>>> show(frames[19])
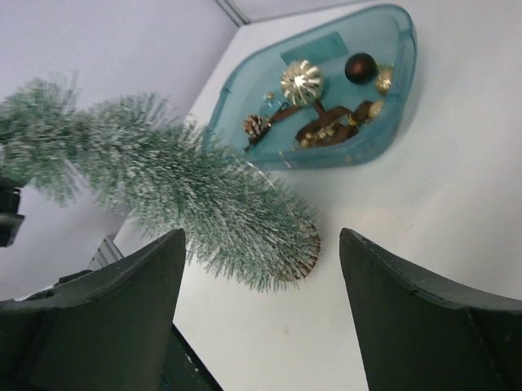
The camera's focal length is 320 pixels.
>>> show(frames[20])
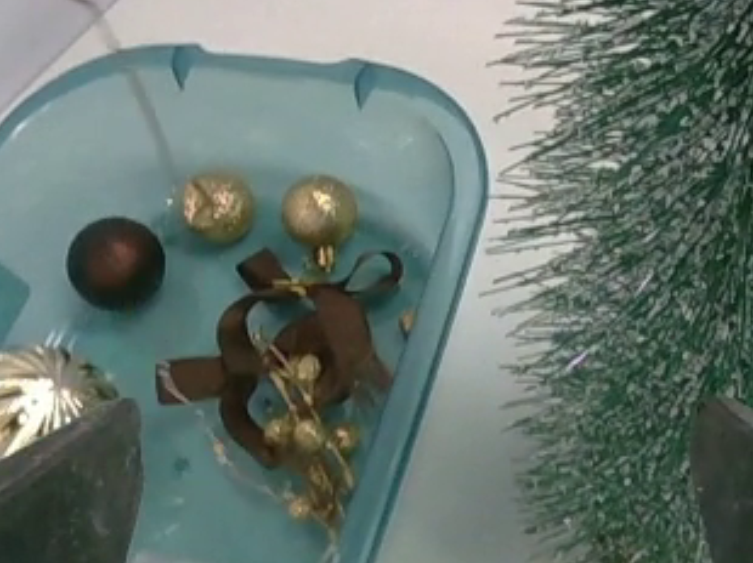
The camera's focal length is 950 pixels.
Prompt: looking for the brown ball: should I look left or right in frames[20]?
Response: Left.

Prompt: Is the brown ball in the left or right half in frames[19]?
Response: Right.

